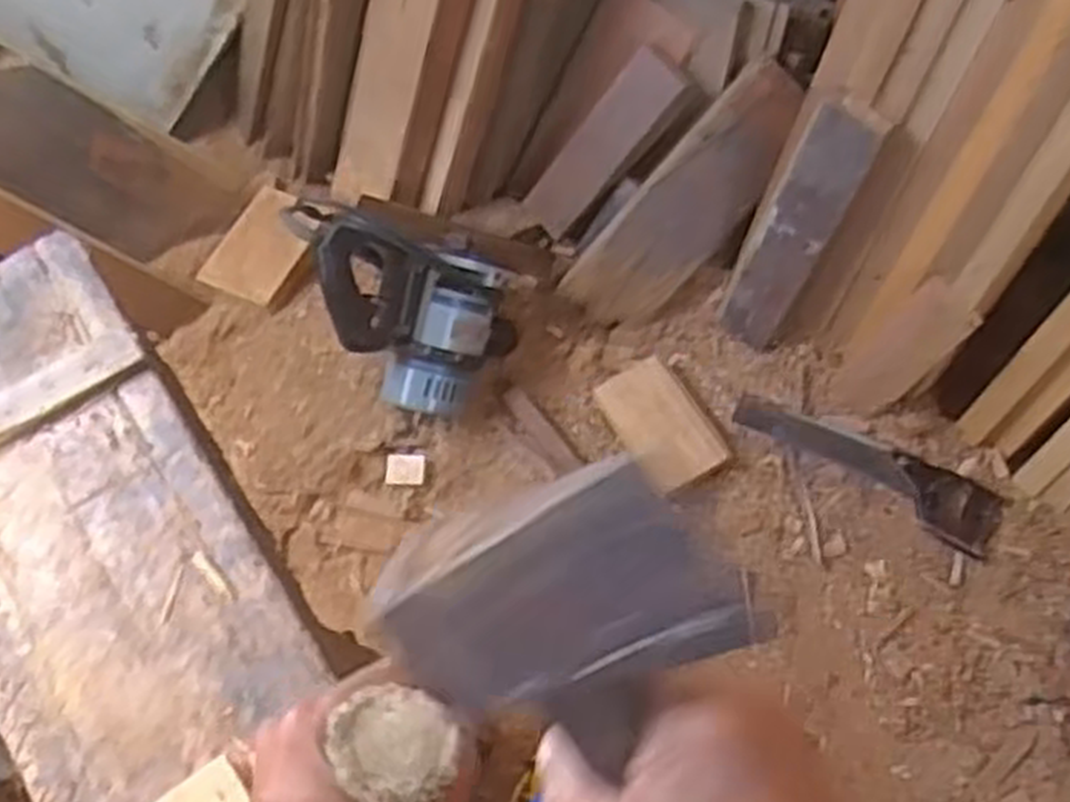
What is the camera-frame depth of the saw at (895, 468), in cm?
134.5
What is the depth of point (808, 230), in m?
1.27
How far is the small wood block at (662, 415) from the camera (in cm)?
135.1
